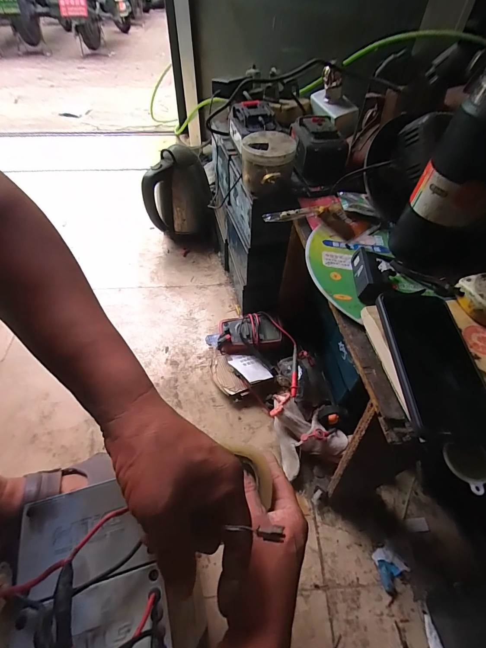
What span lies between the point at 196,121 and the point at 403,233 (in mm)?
910

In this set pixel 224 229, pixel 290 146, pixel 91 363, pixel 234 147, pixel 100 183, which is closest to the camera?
pixel 91 363

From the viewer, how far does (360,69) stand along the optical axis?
63.6 centimetres

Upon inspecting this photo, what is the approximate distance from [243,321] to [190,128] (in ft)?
2.650

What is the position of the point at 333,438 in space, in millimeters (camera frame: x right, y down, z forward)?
(154, 194, 548)

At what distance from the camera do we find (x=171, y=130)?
4.387 feet

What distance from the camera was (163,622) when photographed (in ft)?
0.790

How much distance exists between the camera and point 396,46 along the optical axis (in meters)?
0.575

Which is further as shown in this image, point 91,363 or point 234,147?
point 234,147

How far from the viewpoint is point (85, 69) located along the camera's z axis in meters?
2.163

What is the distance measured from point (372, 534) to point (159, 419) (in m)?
0.455

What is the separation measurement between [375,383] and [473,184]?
23.9 cm

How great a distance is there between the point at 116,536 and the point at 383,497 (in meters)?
0.436

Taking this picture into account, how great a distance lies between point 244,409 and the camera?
618 millimetres

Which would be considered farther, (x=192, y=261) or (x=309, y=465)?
(x=192, y=261)

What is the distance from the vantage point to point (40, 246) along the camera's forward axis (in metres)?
0.265

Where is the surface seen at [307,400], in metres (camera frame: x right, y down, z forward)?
(0.123, 0.145, 0.612)

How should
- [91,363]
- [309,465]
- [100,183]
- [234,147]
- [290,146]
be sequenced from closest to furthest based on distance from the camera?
1. [91,363]
2. [290,146]
3. [309,465]
4. [234,147]
5. [100,183]

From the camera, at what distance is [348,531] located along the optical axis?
1.646ft

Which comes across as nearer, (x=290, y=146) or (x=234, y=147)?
(x=290, y=146)

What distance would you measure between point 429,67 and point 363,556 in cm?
80.2

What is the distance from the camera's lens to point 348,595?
45.5 cm

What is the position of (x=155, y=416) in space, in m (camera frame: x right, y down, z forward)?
(-0.062, 0.065, 0.228)
